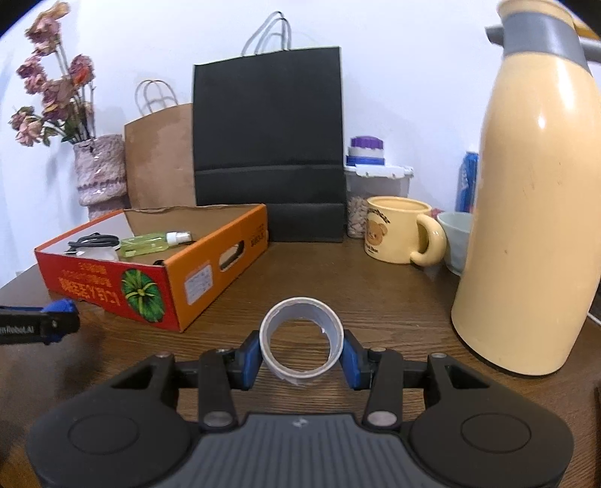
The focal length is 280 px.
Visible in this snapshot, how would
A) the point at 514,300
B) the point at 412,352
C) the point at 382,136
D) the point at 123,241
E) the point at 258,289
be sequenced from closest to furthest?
the point at 514,300
the point at 412,352
the point at 258,289
the point at 123,241
the point at 382,136

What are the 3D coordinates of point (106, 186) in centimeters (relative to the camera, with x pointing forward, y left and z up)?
(47.5, 42.0, 18.4)

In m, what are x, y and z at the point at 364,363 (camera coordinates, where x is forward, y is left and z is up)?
(0.098, -0.023, -0.034)

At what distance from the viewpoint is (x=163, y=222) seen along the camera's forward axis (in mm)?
466

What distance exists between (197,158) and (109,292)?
0.922 feet

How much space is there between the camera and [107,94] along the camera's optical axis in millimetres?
474

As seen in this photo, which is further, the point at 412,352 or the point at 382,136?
the point at 382,136

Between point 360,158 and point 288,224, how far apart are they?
157 millimetres

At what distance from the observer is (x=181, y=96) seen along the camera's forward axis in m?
0.476

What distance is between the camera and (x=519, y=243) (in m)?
0.148

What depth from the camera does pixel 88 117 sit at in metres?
0.447

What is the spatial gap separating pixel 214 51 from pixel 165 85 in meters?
0.135

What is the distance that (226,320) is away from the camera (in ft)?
0.862

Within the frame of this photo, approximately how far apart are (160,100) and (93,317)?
1.626 feet

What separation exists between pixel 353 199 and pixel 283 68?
24.5cm

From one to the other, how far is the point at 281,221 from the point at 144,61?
533 millimetres

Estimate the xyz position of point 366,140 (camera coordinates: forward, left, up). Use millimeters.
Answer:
(393, -101, 204)

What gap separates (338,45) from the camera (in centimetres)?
40.3

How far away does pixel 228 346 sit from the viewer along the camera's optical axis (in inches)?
9.00

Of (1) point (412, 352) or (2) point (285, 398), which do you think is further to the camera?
(1) point (412, 352)

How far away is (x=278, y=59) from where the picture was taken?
347mm

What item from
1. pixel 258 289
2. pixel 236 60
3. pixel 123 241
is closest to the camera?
pixel 258 289

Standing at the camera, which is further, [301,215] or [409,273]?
[301,215]
